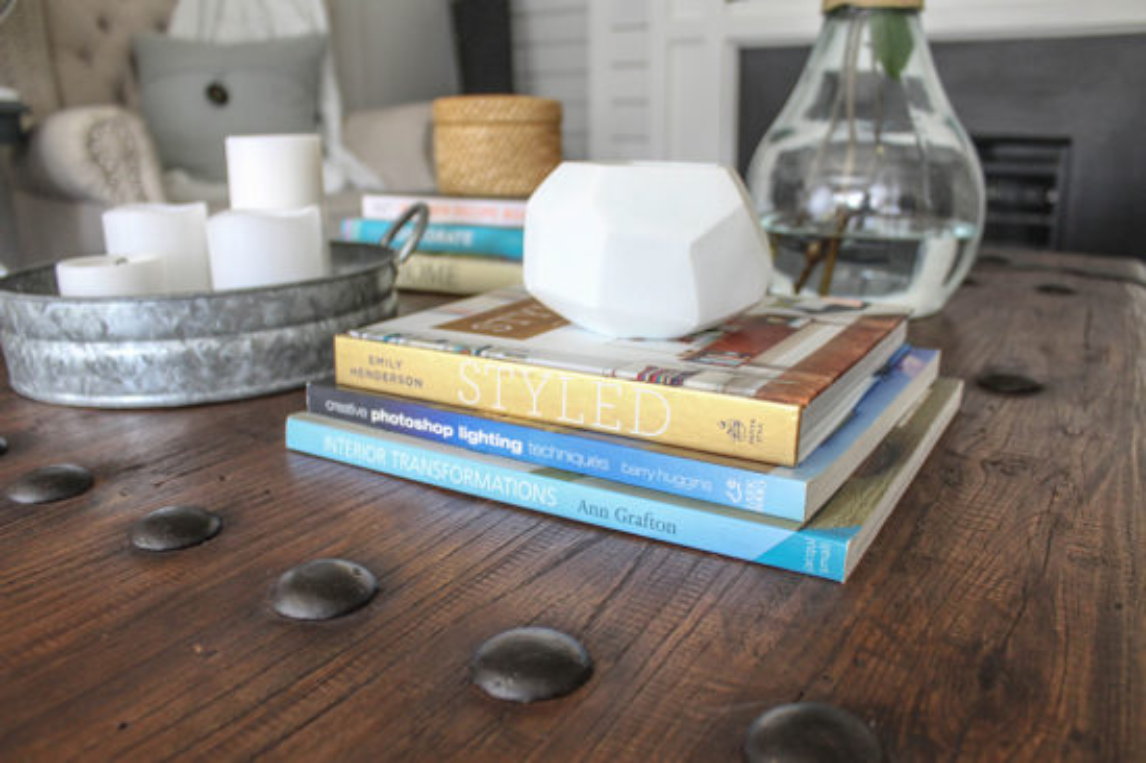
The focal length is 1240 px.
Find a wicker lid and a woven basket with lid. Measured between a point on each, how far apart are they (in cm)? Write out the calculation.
Wicker lid: pixel (496, 109), depth: about 103.9 cm
Woven basket with lid: pixel (494, 144), depth: about 104.7 cm
Gap in the image plane: about 2.8 cm
Depth gap = 104.7 - 103.9 = 0.8 cm
Straight-line distance = sqrt(gap in the image plane^2 + depth gap^2) = sqrt(2.8^2 + 0.8^2) = 2.9 cm
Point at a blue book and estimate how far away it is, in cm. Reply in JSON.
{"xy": [649, 505], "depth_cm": 55.7}
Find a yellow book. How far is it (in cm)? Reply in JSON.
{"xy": [636, 380], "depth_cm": 56.9}
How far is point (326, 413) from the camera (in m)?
0.64
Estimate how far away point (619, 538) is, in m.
0.56
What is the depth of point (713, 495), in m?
0.55
